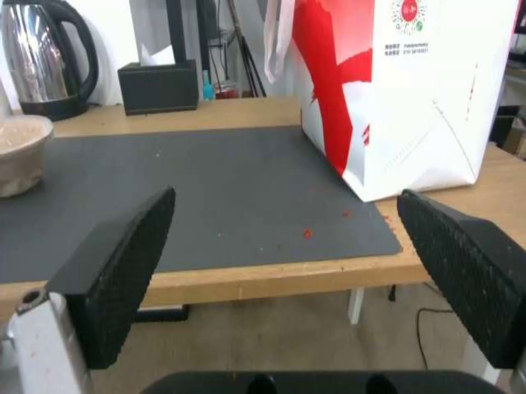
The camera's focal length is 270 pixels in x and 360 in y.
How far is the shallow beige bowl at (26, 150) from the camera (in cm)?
43.9
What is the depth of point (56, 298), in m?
0.064
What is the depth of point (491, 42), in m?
0.342
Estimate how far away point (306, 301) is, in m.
1.343
